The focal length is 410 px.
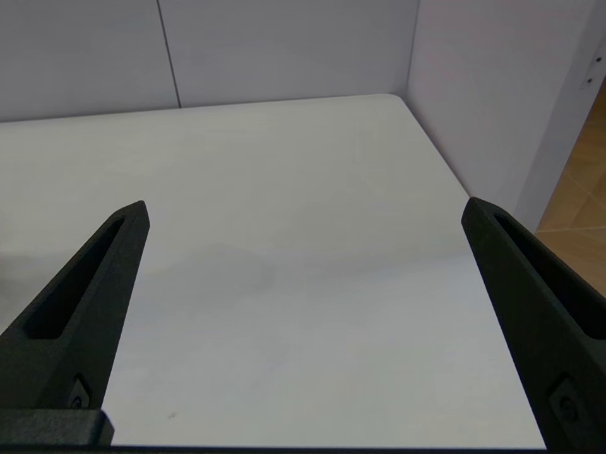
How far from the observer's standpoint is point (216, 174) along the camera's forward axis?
51.8 cm

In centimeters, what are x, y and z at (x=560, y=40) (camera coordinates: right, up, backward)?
(18.3, 13.4, -30.9)

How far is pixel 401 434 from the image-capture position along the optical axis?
0.26 m

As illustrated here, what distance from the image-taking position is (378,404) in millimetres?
273

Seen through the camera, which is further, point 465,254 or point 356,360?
point 465,254

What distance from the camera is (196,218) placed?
1.449ft

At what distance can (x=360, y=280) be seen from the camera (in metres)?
0.36

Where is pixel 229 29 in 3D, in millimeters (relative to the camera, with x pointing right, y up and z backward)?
(-115, 308, -627)

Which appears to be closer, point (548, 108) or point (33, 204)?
point (548, 108)

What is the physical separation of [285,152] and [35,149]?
0.39m

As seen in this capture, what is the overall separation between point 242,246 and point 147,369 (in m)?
0.15

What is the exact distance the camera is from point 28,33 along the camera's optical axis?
1.943ft

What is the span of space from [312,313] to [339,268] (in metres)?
0.06

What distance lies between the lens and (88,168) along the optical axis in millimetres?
539

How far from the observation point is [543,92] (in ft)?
1.09

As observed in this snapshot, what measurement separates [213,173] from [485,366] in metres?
0.37

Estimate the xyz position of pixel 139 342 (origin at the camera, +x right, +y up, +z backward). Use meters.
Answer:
(-0.130, -0.092, -0.312)

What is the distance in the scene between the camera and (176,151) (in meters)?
0.57

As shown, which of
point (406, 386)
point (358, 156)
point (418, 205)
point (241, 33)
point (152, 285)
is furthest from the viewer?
point (241, 33)

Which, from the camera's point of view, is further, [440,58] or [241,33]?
[241,33]

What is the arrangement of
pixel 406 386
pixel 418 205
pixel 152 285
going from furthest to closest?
pixel 418 205
pixel 152 285
pixel 406 386

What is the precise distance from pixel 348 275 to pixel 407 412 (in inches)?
5.06

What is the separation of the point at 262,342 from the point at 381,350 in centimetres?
8.9
